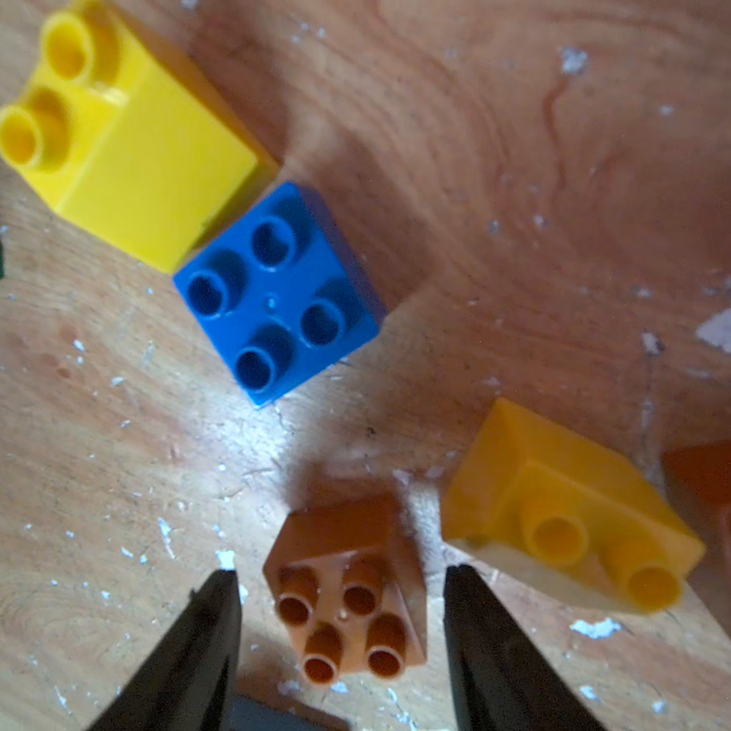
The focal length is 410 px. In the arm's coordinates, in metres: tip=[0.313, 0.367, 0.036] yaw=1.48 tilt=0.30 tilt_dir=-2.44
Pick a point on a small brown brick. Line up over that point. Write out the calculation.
Small brown brick: at (349, 589)
Where the gripper would land: (343, 589)
Error right in the picture: about 0.002 m
Error up in the picture: about 0.002 m
Picture right, in the arm's axes = (cos(yaw), sin(yaw)) = (cos(1.48), sin(1.48)) = (0.091, 0.996)
Picture up, in the arm's axes = (-sin(yaw), cos(yaw)) = (-0.996, 0.091)
Move = error right * picture right + error up * picture up = 0.002 * (0.091, 0.996) + 0.002 * (-0.996, 0.091) = (-0.002, 0.002) m
New position = tip + move = (0.313, 0.367) + (-0.002, 0.002) = (0.311, 0.369) m
Distance to move = sqrt((-0.002)^2 + 0.002^2) = 0.003 m
Lined up before the move (within 0.02 m)? 0.003 < 0.02, so yes
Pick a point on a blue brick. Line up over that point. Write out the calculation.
Blue brick: at (278, 295)
Where the gripper would land: (343, 589)
Error right in the picture: about -0.013 m
Error up in the picture: about 0.064 m
Picture right, in the arm's axes = (cos(yaw), sin(yaw)) = (cos(1.48), sin(1.48)) = (0.091, 0.996)
Picture up, in the arm's axes = (-sin(yaw), cos(yaw)) = (-0.996, 0.091)
Move = error right * picture right + error up * picture up = -0.013 * (0.091, 0.996) + 0.064 * (-0.996, 0.091) = (-0.065, -0.007) m
New position = tip + move = (0.313, 0.367) + (-0.065, -0.007) = (0.248, 0.360) m
Distance to move = sqrt((-0.065)^2 + (-0.007)^2) = 0.065 m
Lined up before the move (within 0.02 m)? 0.065 >= 0.02, so no
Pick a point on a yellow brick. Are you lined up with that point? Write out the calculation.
Yellow brick: at (124, 138)
Where the gripper would land: (343, 589)
Error right in the picture: about -0.038 m
Error up in the picture: about 0.089 m
Picture right, in the arm's axes = (cos(yaw), sin(yaw)) = (cos(1.48), sin(1.48)) = (0.091, 0.996)
Picture up, in the arm's axes = (-sin(yaw), cos(yaw)) = (-0.996, 0.091)
Move = error right * picture right + error up * picture up = -0.038 * (0.091, 0.996) + 0.089 * (-0.996, 0.091) = (-0.092, -0.030) m
New position = tip + move = (0.313, 0.367) + (-0.092, -0.030) = (0.221, 0.337) m
Distance to move = sqrt((-0.092)^2 + (-0.030)^2) = 0.097 m
Lined up (within 0.02 m)? 0.097 >= 0.02, so no
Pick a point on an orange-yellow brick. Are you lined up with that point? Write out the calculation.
Orange-yellow brick: at (566, 526)
Where the gripper would land: (343, 589)
Error right in the picture: about 0.040 m
Error up in the picture: about 0.031 m
Picture right, in the arm's axes = (cos(yaw), sin(yaw)) = (cos(1.48), sin(1.48)) = (0.091, 0.996)
Picture up, in the arm's axes = (-sin(yaw), cos(yaw)) = (-0.996, 0.091)
Move = error right * picture right + error up * picture up = 0.040 * (0.091, 0.996) + 0.031 * (-0.996, 0.091) = (-0.027, 0.043) m
New position = tip + move = (0.313, 0.367) + (-0.027, 0.043) = (0.286, 0.410) m
Distance to move = sqrt((-0.027)^2 + 0.043^2) = 0.051 m
Lined up (within 0.02 m)? 0.051 >= 0.02, so no
